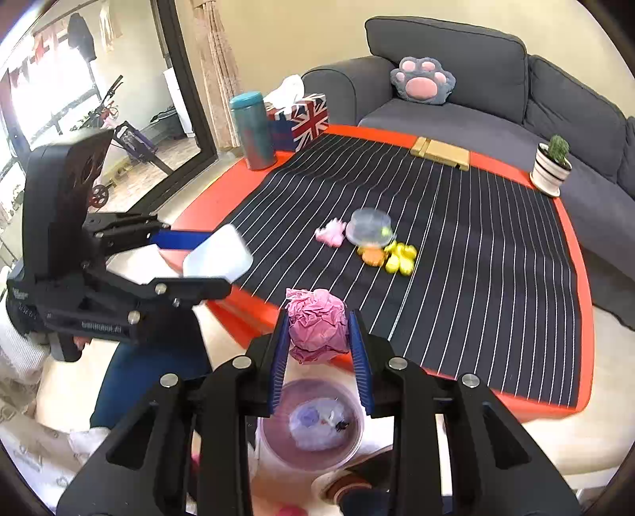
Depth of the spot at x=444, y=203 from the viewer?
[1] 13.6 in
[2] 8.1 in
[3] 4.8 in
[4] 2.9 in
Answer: 1
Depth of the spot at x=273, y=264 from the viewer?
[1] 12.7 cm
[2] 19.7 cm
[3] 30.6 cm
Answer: 3
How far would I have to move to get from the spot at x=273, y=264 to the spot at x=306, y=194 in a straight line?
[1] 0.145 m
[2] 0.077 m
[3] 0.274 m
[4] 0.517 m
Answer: 1
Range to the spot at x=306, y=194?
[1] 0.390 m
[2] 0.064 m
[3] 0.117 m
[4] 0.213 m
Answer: 1
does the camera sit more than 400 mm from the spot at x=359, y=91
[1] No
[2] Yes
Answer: 2
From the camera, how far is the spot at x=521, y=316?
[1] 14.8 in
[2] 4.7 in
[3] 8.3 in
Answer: 3
